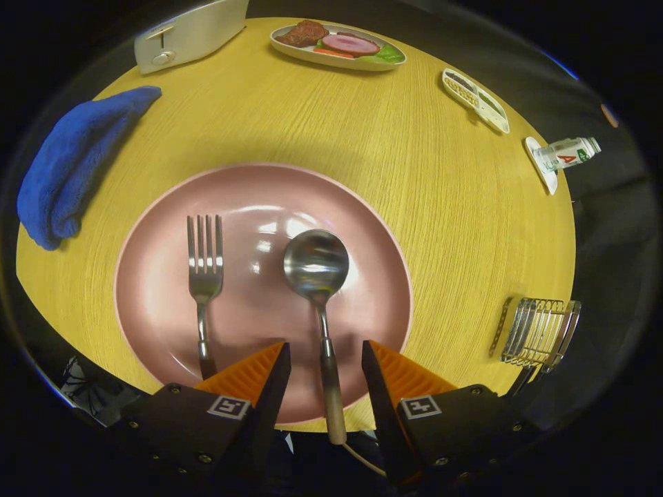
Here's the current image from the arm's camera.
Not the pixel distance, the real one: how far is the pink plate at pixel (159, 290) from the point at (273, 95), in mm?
It's about 230 mm.
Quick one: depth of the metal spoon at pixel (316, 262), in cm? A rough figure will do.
It's roughly 14 cm from the lens.
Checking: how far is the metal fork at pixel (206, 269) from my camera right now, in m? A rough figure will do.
Its depth is about 0.14 m.
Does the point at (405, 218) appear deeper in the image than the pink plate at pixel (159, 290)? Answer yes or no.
yes
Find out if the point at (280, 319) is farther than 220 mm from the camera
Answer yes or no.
no
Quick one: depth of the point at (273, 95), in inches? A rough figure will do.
Looks like 7 in.
